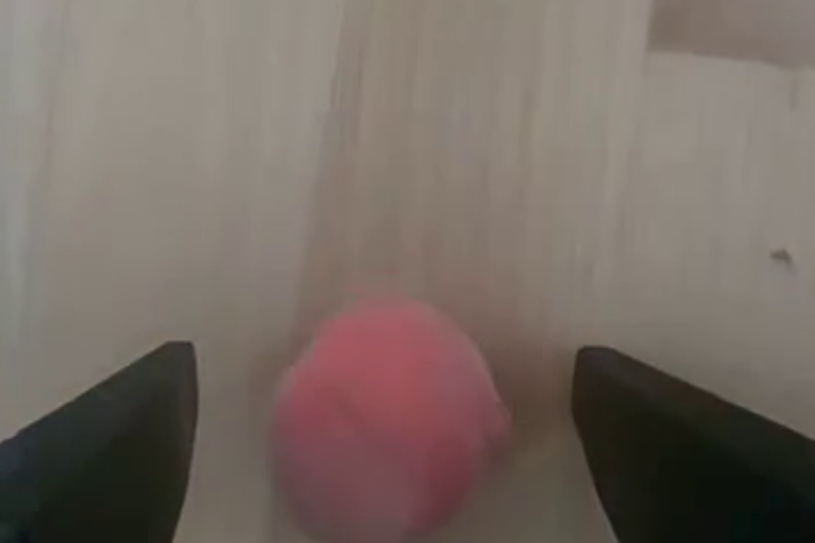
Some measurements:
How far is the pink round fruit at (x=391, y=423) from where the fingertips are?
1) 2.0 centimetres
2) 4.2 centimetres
1

